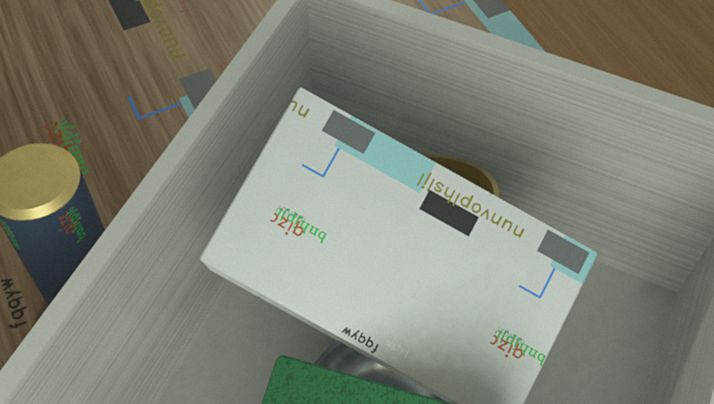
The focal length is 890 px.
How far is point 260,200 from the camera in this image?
1.361ft

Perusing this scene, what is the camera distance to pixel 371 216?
0.419 m

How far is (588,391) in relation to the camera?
1.865ft

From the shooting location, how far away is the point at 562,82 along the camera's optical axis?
1.658 feet

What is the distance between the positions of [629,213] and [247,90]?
0.837 ft

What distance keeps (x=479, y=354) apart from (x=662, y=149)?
185 mm

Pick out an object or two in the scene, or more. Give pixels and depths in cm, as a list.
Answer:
- box (398, 257): 41.7 cm

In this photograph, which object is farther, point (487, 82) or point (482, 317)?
point (487, 82)

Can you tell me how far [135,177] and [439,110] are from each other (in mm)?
240

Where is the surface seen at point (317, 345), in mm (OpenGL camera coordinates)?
(-26, -95, -584)

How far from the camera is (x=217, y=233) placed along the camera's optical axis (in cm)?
41.1

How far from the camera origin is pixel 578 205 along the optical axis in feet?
1.915

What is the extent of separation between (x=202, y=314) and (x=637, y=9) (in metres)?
1.587

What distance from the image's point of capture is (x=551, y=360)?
0.580 metres

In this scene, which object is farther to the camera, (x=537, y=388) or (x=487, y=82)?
(x=537, y=388)

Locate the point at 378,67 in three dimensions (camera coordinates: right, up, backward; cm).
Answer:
(1.4, 8.6, -56.5)

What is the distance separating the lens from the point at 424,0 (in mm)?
772

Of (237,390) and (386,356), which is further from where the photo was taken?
(237,390)
